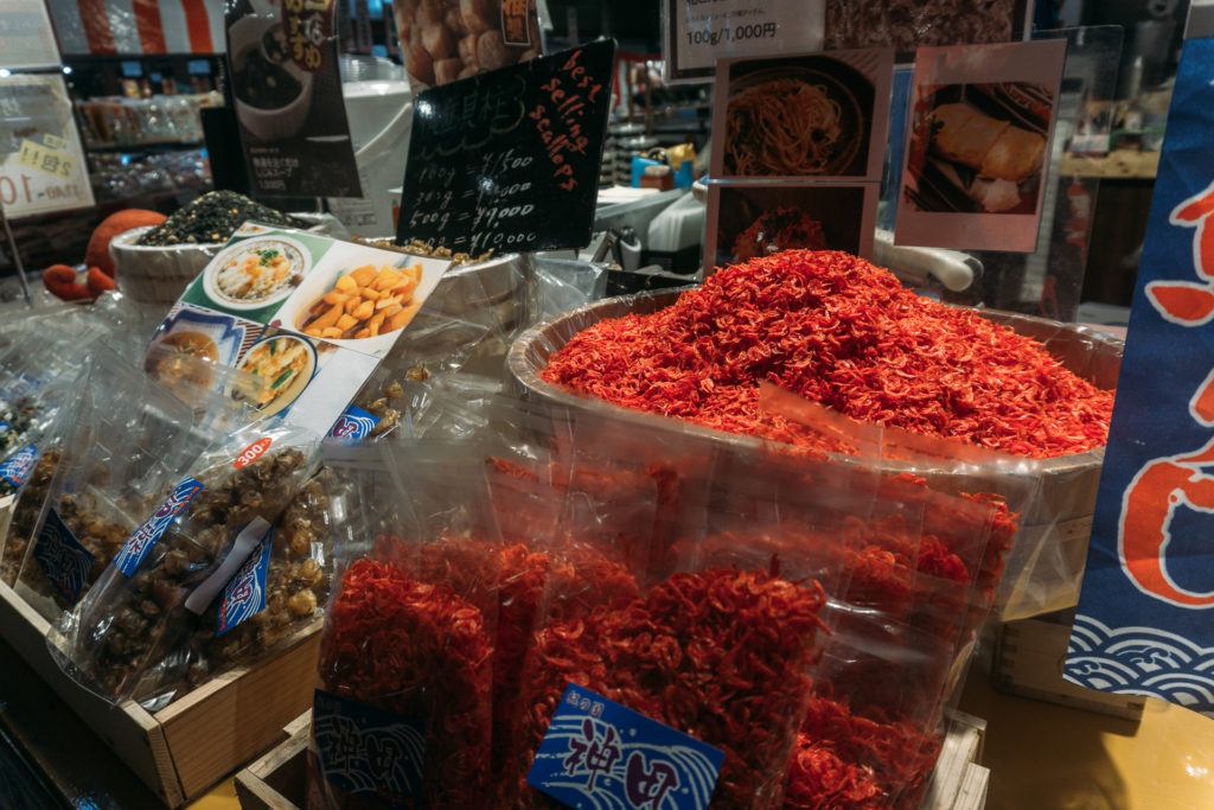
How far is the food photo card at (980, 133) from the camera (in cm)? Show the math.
Endpoints: (980, 45), (980, 251)
Real size ≈ 31.1 cm
Apparent size = 251 - 45 = 206 px
Focal length ≈ 740 px
Depth = focal length × real size / apparent size = 740 × 31.1 / 206 = 111.7 cm
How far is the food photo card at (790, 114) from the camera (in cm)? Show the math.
Endpoints: (713, 114), (889, 114)
Real size ≈ 28.9 cm
Apparent size = 889 - 713 = 176 px
Depth = focal length × real size / apparent size = 740 × 28.9 / 176 = 121.5 cm
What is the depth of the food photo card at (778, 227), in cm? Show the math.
Endpoints: (705, 228), (875, 229)
Real size ≈ 29.4 cm
Apparent size = √((875 - 705)² + (229 - 228)²) = 170 px
Depth = focal length × real size / apparent size = 740 × 29.4 / 170 = 128.0 cm
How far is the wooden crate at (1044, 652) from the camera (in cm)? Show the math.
Endpoints: (991, 661), (1144, 697)
Real size ≈ 21.2 cm
Apparent size = √((1144 - 991)² + (697 - 661)²) = 157 px
Depth = focal length × real size / apparent size = 740 × 21.2 / 157 = 99.9 cm
